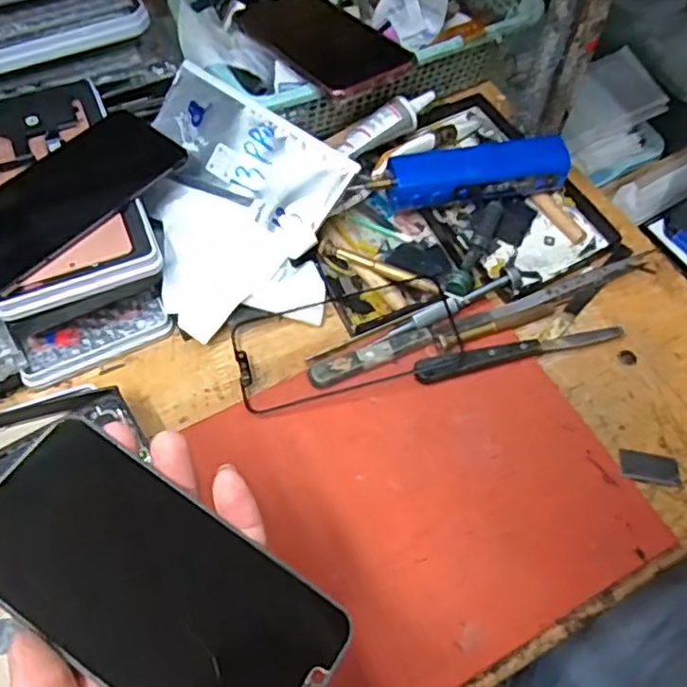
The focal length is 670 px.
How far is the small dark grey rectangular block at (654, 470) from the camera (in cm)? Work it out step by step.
Edges: (619, 462), (679, 473)
Actual size parallel to the image plane ≈ 3.9 cm
Size in the image = √((679 - 619)² + (473 - 462)²) = 61 px
Depth = focal length · actual size / size in the image = 670 · 3.9 / 61 = 42.8 cm
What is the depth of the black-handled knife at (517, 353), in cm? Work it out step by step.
Edges: (414, 375), (621, 327)
Actual size parallel to the image plane ≈ 14.4 cm
Size in the image = √((621 - 414)² + (375 - 327)²) = 212 px
Depth = focal length · actual size / size in the image = 670 · 14.4 / 212 = 45.5 cm
